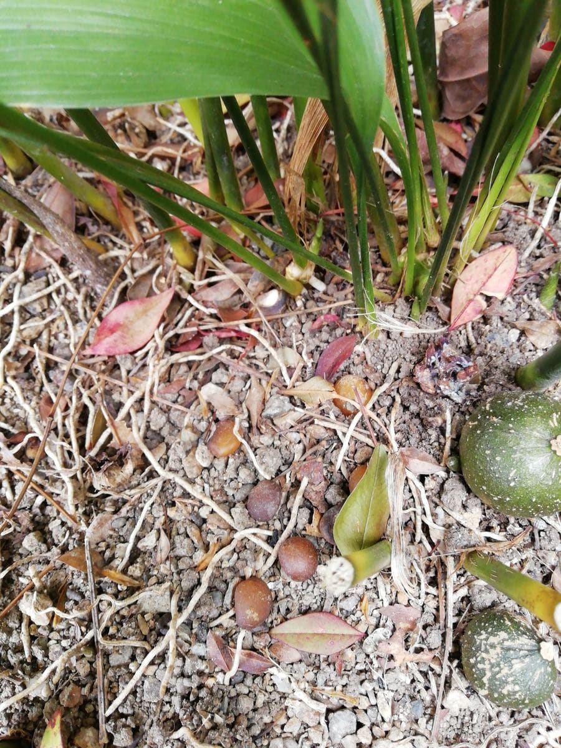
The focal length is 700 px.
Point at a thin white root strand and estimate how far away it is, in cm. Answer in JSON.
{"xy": [235, 659], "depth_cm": 25.4}
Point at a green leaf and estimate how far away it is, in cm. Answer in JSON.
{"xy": [365, 508], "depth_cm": 24.8}
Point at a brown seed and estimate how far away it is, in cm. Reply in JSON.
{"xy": [252, 602], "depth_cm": 25.5}
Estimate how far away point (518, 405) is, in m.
0.24
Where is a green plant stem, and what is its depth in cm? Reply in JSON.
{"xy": [154, 212], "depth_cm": 26.4}
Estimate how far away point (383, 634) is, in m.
0.26
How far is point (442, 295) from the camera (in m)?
0.28
